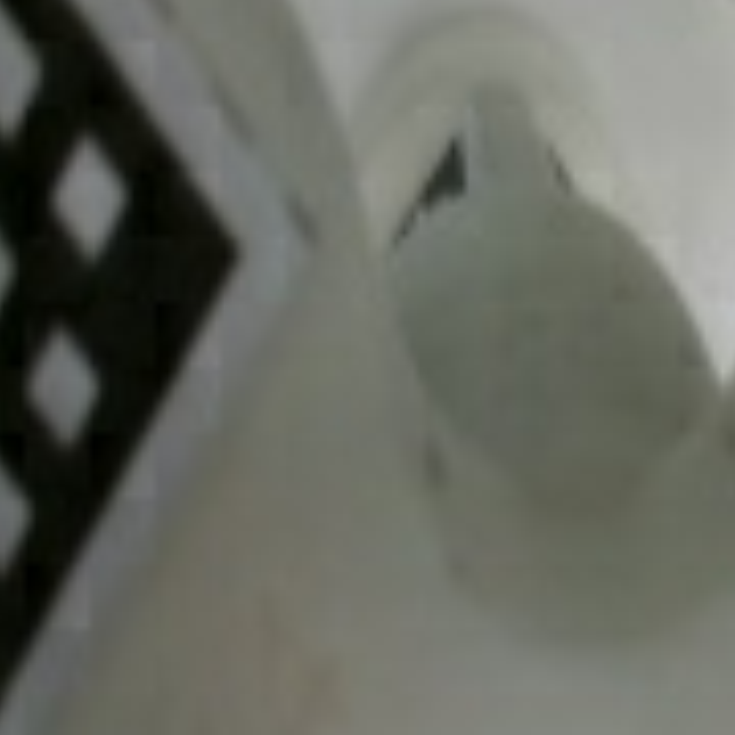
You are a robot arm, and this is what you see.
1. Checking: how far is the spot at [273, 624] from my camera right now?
6.5 centimeters.
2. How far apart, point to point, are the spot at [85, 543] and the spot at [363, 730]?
1.5 centimeters.
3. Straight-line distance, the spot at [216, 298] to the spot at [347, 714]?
1.4 centimeters.
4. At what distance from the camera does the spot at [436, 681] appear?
6.5 centimeters.
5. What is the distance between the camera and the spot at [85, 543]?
6.4 centimeters.
